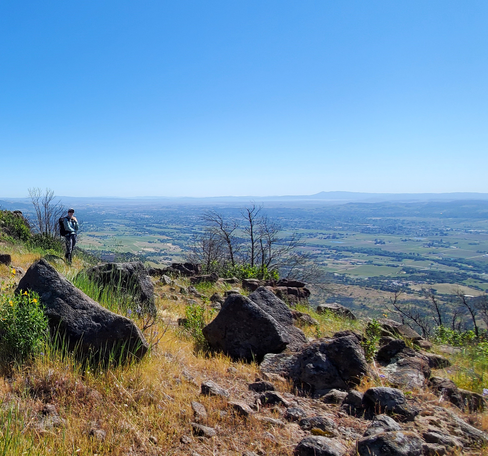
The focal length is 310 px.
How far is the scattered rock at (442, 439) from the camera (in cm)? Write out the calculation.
Endpoints: (422, 436), (461, 442)
Physical size ~ 33.2 cm
Size in pixels = sqrt((461 - 422)**2 + (442 - 436)**2) = 39 px
Distance = focal length * physical size / size in pixels = 310 * 33.2 / 39 = 263.9 cm
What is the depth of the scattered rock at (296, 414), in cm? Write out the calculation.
Endpoints: (283, 415), (306, 415)
Physical size ~ 22.6 cm
Size in pixels = 306 - 283 = 23 px
Distance = focal length * physical size / size in pixels = 310 * 22.6 / 23 = 304.6 cm
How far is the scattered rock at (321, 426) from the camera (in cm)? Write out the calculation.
Endpoints: (298, 422), (337, 429)
Physical size ~ 35.5 cm
Size in pixels = sqrt((337 - 298)**2 + (429 - 422)**2) = 40 px
Distance = focal length * physical size / size in pixels = 310 * 35.5 / 40 = 275.1 cm
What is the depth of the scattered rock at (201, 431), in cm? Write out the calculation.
Endpoints: (191, 427), (216, 433)
Physical size ~ 21.8 cm
Size in pixels = sqrt((216 - 191)**2 + (433 - 427)**2) = 26 px
Distance = focal length * physical size / size in pixels = 310 * 21.8 / 26 = 259.9 cm
